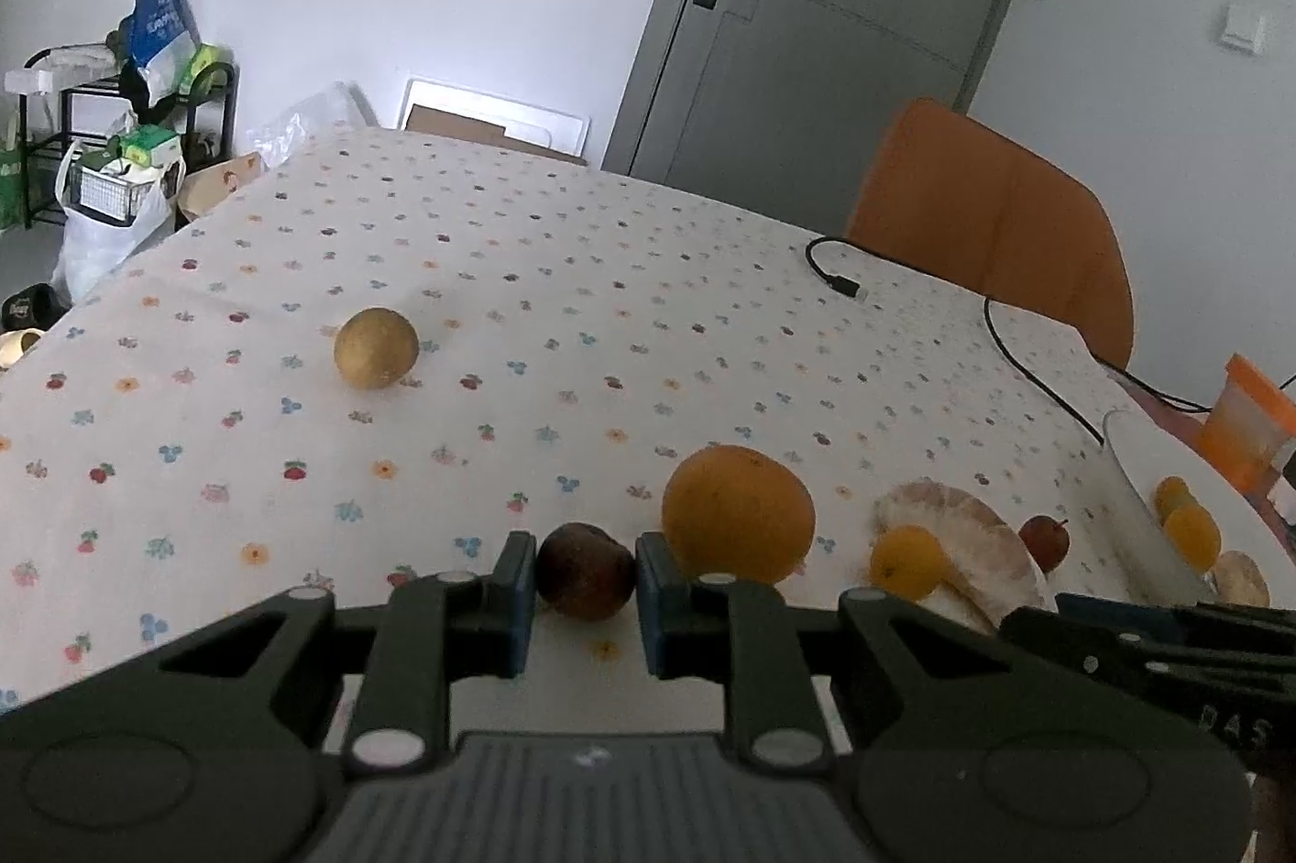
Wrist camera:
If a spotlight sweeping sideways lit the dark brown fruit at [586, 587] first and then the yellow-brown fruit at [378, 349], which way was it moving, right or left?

Left

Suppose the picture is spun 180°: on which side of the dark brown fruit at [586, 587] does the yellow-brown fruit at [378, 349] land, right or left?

Right

